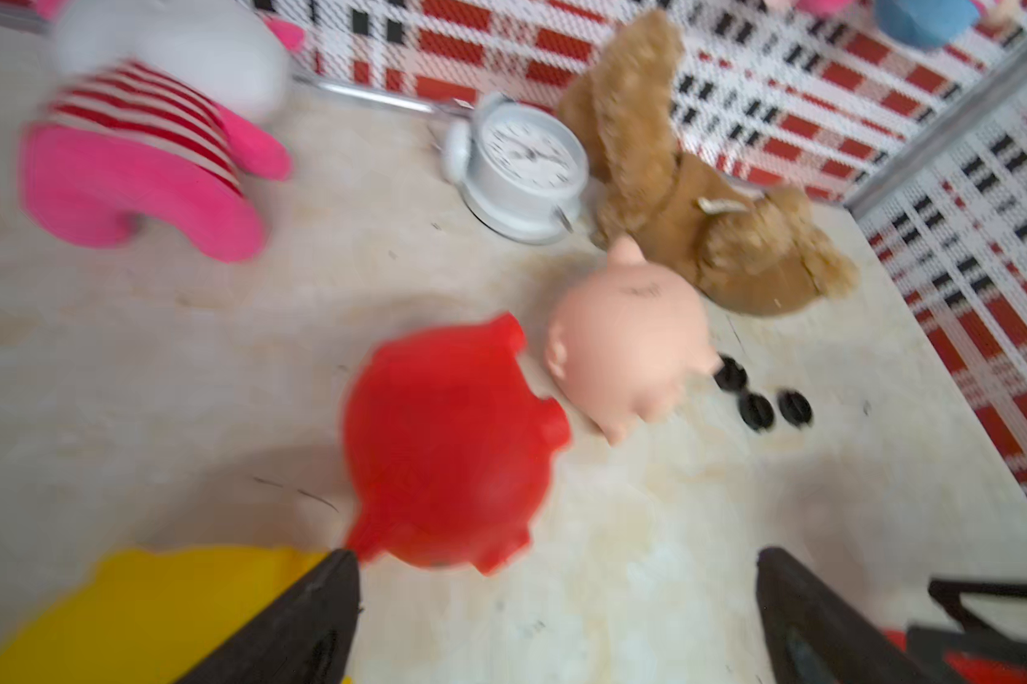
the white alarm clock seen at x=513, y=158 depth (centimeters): 35.8
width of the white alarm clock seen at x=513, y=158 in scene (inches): 4.8
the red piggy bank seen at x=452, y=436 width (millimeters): 105
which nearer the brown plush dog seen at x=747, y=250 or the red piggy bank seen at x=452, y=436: red piggy bank
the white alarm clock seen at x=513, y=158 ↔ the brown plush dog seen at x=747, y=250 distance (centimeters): 20.4
